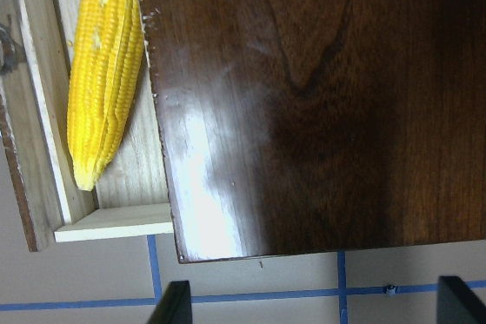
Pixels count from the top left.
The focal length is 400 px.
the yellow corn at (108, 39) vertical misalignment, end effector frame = Up: 12 centimetres.
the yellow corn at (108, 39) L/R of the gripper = Left.
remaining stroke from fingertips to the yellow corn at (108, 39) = 16 centimetres.
